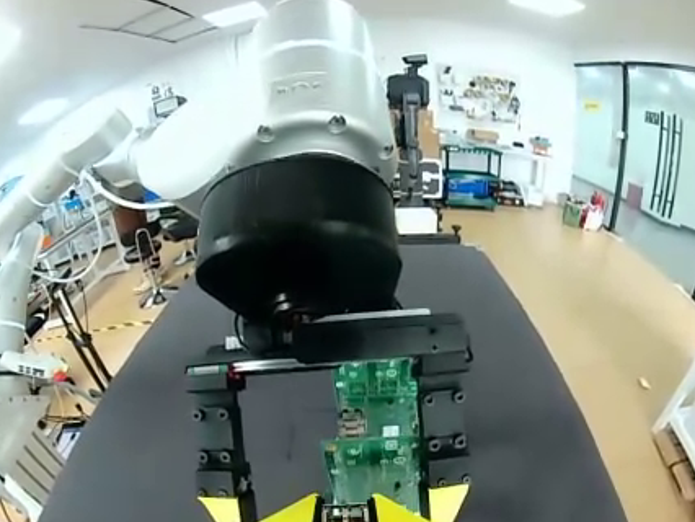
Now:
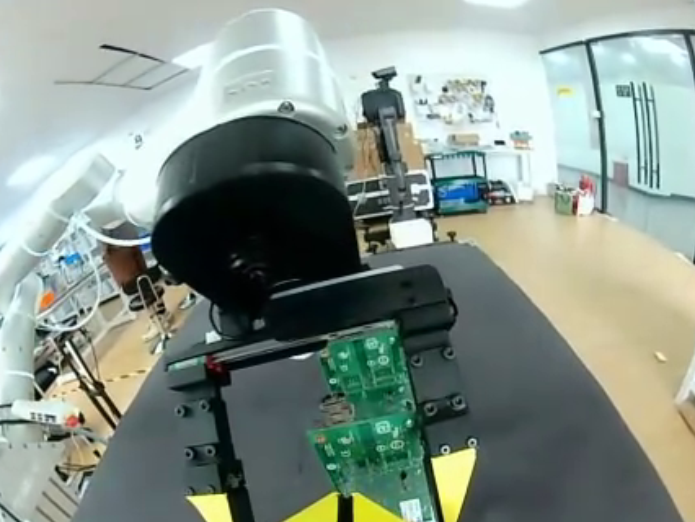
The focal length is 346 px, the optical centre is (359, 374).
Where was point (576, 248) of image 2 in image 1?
[578, 262]
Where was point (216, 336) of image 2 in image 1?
[236, 344]
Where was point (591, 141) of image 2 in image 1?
[610, 159]
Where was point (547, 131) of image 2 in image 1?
[567, 141]
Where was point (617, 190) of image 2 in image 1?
[628, 211]
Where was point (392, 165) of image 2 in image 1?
[407, 151]
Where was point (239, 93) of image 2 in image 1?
[288, 93]
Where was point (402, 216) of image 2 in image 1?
[409, 202]
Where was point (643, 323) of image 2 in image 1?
[632, 348]
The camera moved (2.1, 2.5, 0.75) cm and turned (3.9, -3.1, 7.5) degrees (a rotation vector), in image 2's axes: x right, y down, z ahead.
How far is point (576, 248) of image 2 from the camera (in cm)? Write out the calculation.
Same point in image 1: (578, 262)
Lens distortion: too large to triangulate
Depth by eye ≈ 225.1 cm
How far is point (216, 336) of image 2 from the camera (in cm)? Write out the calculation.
Same point in image 1: (236, 344)
Lens distortion: too large to triangulate
Depth by eye ≈ 16.3 cm
